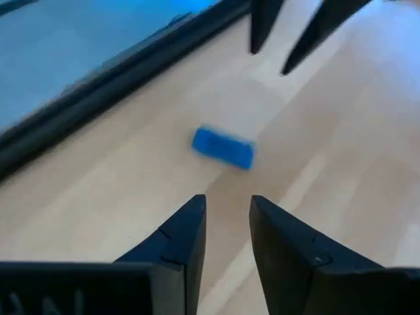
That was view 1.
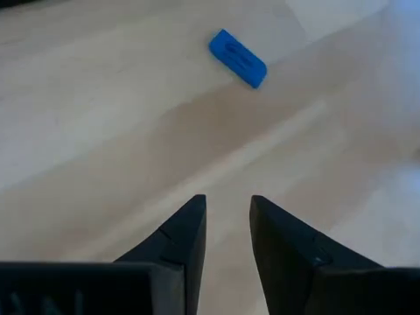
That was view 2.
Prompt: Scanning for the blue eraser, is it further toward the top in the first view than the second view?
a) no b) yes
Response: a)

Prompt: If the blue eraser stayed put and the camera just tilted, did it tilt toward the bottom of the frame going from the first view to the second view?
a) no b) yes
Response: b)

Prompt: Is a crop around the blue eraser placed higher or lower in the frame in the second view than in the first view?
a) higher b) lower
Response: a)

